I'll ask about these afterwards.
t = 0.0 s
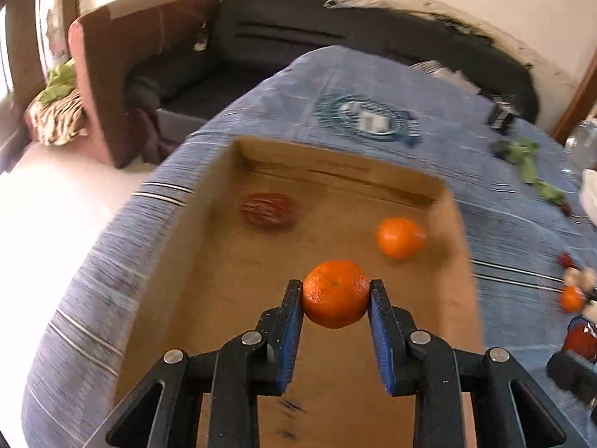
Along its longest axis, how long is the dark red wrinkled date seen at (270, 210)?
1.8 inches
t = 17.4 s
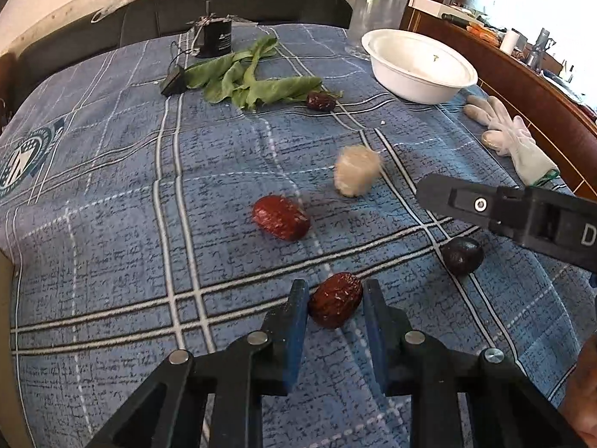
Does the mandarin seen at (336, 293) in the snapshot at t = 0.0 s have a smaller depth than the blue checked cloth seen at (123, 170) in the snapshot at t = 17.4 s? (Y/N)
Y
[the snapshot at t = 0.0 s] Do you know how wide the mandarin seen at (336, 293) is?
1.1 inches
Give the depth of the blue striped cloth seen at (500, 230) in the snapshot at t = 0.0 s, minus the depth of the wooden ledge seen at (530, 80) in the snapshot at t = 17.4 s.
-7.5 inches
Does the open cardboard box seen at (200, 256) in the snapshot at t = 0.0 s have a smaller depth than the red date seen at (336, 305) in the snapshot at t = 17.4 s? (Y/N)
N
